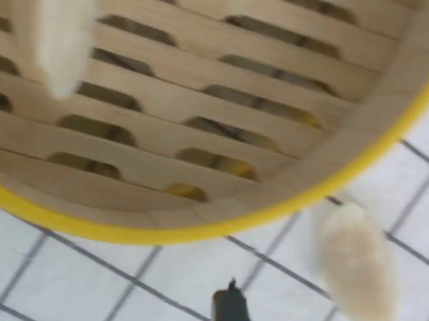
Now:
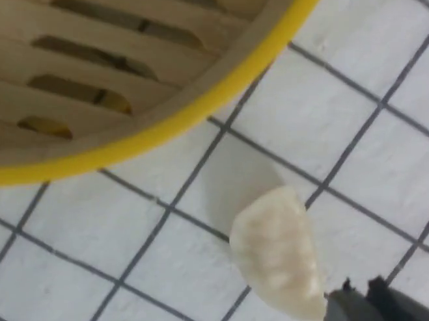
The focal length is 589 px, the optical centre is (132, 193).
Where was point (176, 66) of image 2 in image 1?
[298, 142]
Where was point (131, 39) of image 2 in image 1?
[263, 120]
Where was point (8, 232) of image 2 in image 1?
[127, 283]
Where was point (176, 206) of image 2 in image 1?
[269, 256]
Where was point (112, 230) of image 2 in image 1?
[218, 278]
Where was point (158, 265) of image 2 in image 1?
[255, 307]
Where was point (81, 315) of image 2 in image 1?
out of view
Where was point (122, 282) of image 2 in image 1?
out of view
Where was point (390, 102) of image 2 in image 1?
out of view
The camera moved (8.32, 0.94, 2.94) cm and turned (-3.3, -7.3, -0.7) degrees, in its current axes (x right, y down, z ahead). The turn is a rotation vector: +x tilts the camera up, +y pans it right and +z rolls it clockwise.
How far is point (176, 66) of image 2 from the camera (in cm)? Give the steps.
Match in image 1: (298, 142)
Lens distortion: small
With the camera's turn undone = (298, 142) rotated by (3.3, 7.3, 0.7) degrees = (385, 107)
Parallax in x = 385 − 176 = 209 px
Pixels from centre = 385 − 132 = 253 px
Depth = (focal length × move right − pixels from centre × move ahead) ÷ parallax = (589 × 8.32 − 253 × 2.94) ÷ 209 = (4900.48 − 743.82) ÷ 209 = 4156.66 ÷ 209 = 19.9 cm
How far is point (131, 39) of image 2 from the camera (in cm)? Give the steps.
Match in image 1: (263, 120)
Lens distortion: small
With the camera's turn undone = (263, 120) rotated by (3.3, 7.3, 0.7) degrees = (347, 84)
Parallax in x = 347 − 131 = 216 px
Pixels from centre = 347 − 132 = 215 px
Depth = (focal length × move right − pixels from centre × move ahead) ÷ parallax = (589 × 8.32 − 215 × 2.94) ÷ 216 = (4900.48 − 632.1) ÷ 216 = 4268.38 ÷ 216 = 19.8 cm
